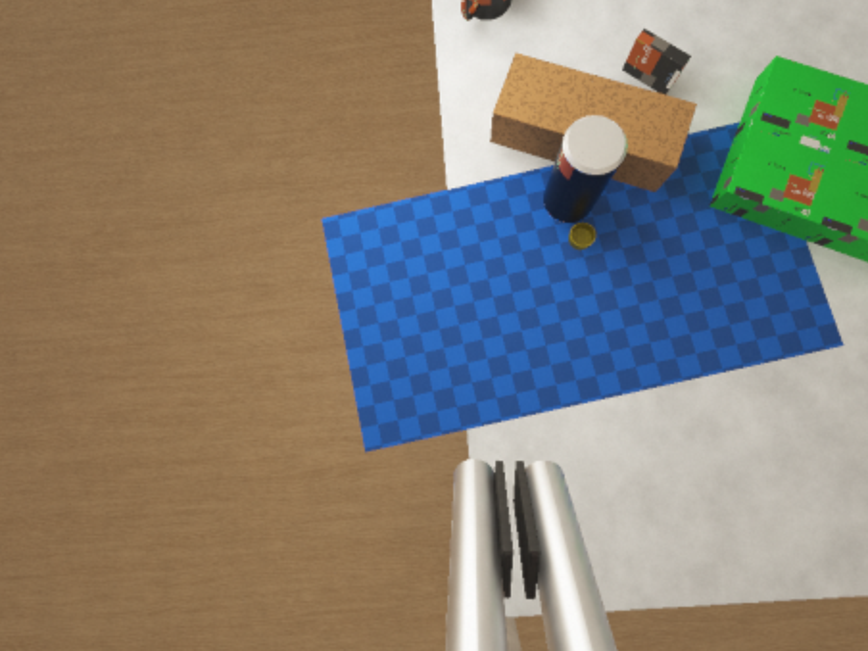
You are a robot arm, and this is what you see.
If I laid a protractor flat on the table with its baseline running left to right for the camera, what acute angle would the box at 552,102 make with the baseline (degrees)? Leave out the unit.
20
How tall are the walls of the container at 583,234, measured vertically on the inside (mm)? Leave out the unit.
11
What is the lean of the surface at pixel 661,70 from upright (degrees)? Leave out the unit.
0
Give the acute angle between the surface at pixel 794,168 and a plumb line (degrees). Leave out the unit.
90
